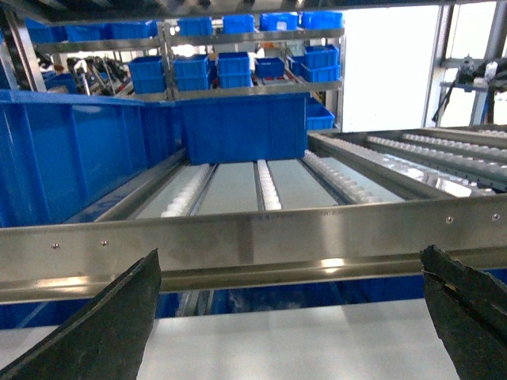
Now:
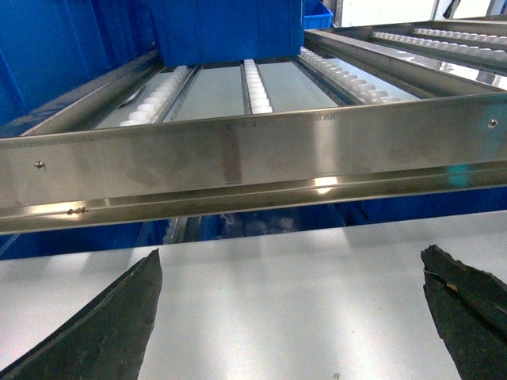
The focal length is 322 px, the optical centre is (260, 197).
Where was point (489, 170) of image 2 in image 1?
[456, 257]
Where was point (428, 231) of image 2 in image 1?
[419, 310]
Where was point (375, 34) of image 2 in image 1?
[369, 138]
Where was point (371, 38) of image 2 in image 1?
[366, 142]
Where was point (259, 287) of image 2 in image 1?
[268, 356]
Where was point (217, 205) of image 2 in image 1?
[234, 281]
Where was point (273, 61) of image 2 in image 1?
[282, 161]
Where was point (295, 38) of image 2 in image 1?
[300, 144]
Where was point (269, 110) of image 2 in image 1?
[279, 206]
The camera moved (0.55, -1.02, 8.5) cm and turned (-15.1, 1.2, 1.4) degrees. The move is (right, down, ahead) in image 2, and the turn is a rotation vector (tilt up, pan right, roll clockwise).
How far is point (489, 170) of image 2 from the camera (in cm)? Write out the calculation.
In image 1: (456, 257)
Lens distortion: small
With the camera's turn undone = (456, 257) rotated by (15.1, -1.2, -1.4) degrees = (445, 167)
Parallax in x = 445 - 489 = -44 px
Pixels from centre = 445 - 260 = 185 px
Depth = (focal length × move right - pixels from centre × move ahead) / parallax = (322 × 0.55 - 185 × 8.5) / (-44) = (177.1 - 1572.5) / (-44) = -1395.4 / (-44) = 31.7 cm
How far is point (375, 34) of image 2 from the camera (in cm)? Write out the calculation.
In image 1: (369, 138)
Lens distortion: small
With the camera's turn undone = (369, 138) rotated by (15.1, -1.2, -1.4) degrees = (368, 41)
Parallax in x = 368 - 375 = -7 px, too small to triangulate
Depth by eye ≈ 107.5 cm
